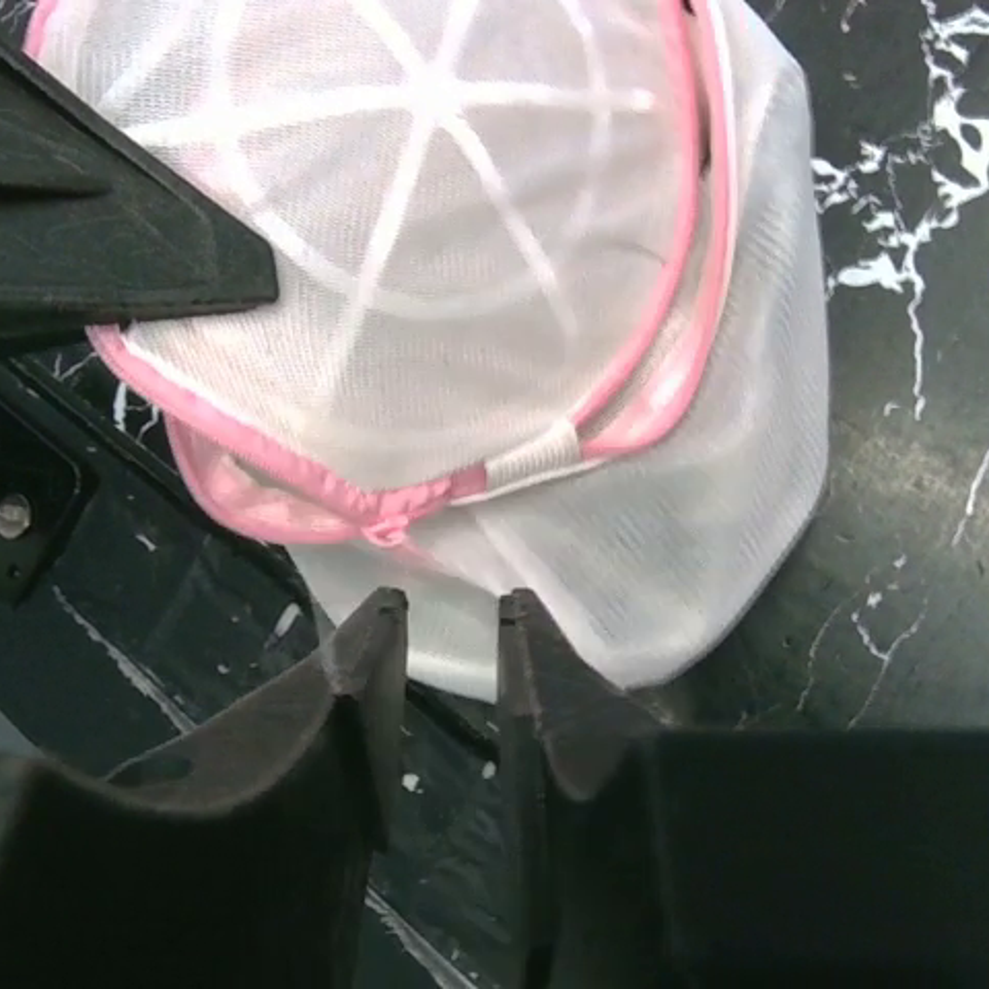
Projected onto the approach axis, the distance from the fingertips to the laundry bag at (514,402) comes to 5.7 centimeters.
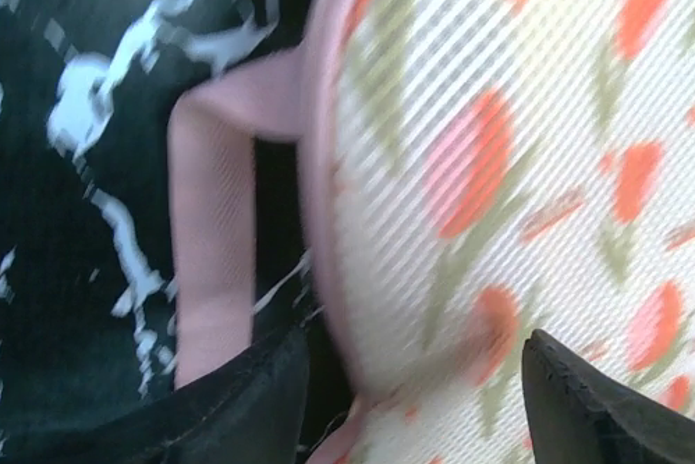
Projected onto the approach axis, the distance from the fingertips to the pink strap comes to 3.9 centimeters.
